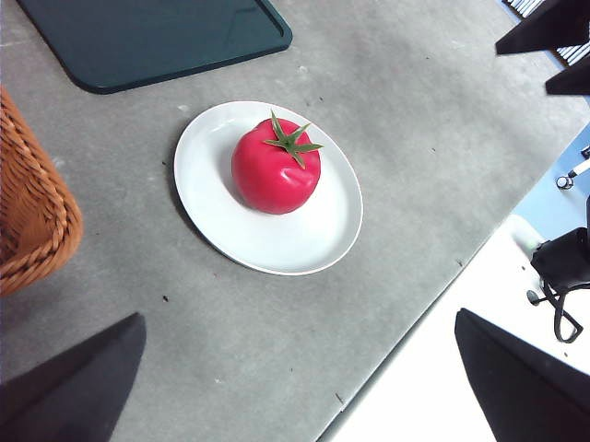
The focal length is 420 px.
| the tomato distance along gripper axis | 23.6 centimetres |
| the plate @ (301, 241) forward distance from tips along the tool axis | 25.6 centimetres |
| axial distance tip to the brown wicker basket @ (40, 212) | 14.1 centimetres |
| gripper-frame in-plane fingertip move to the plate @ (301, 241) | left: 0.1 centimetres and down: 8.4 centimetres |
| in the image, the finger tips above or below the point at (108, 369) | above |
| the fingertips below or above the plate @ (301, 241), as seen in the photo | below |
